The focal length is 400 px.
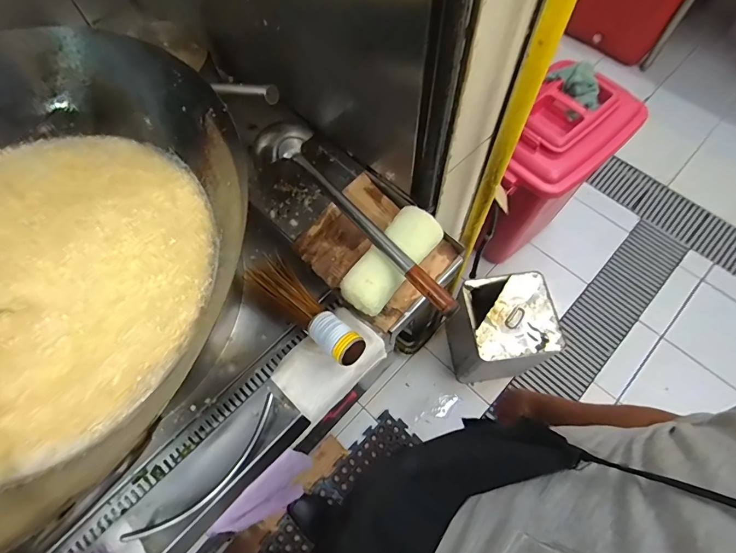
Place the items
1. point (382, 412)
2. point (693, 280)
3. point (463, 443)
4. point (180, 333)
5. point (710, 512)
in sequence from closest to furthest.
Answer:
point (710, 512) < point (463, 443) < point (180, 333) < point (382, 412) < point (693, 280)

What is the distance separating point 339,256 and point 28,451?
18.61 inches

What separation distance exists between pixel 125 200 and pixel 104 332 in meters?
0.20

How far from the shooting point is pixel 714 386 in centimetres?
133.3

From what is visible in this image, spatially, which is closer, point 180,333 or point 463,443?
point 463,443

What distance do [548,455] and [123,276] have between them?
1.793 feet

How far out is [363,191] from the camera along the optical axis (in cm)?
72.0

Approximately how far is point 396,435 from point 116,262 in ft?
3.38

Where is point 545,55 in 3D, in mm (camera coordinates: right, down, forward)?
(201, -249, 454)

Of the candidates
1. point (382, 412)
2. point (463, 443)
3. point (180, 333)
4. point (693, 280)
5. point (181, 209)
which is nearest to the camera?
point (463, 443)

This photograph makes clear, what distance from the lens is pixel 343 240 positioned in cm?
71.3

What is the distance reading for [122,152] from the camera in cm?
63.8

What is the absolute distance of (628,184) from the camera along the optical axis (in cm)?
170.2

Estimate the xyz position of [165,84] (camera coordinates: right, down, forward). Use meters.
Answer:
(-0.300, -0.284, 0.595)

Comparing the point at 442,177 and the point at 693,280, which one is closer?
the point at 442,177

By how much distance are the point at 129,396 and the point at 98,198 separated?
12.25 inches

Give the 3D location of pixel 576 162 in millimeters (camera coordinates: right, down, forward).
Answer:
(543, -296, 1049)

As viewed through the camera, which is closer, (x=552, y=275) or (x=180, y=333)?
(x=180, y=333)

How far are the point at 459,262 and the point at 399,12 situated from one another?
0.38 m

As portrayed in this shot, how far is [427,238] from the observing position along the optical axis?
0.64m

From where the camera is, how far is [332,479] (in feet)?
4.11

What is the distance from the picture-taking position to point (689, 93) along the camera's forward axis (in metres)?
1.77

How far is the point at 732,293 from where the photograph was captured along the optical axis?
4.839 ft
